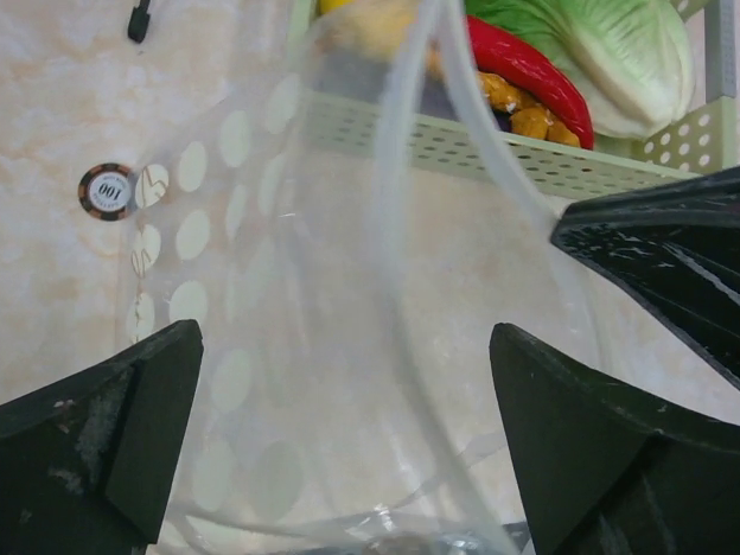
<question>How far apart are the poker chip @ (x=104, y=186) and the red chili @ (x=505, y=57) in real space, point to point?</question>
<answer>The distance is about 11.1 inches.</answer>
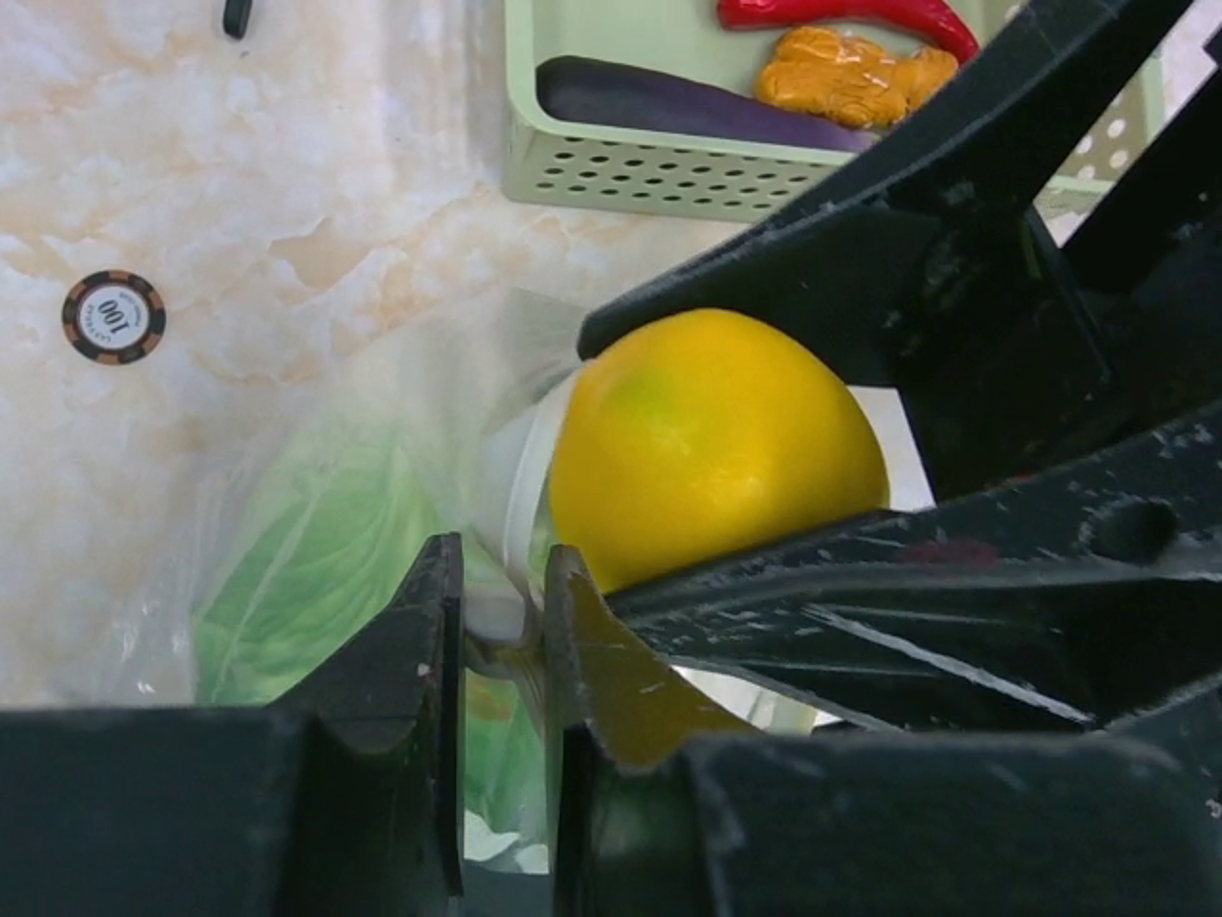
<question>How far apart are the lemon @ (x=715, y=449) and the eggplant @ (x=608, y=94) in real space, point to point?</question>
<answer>The distance is about 10.3 inches.</answer>
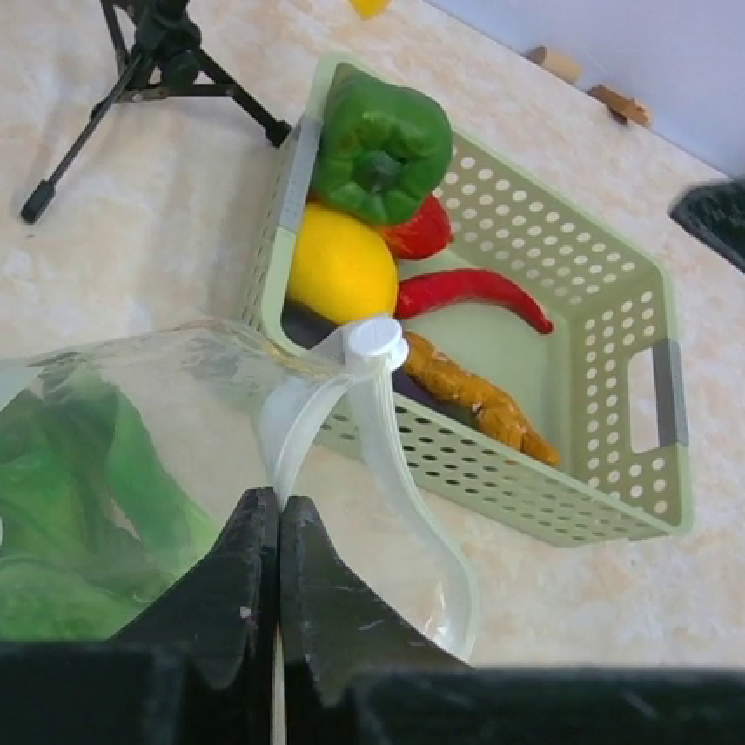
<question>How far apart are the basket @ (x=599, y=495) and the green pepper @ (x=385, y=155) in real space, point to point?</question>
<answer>The distance is about 8.5 inches.</answer>
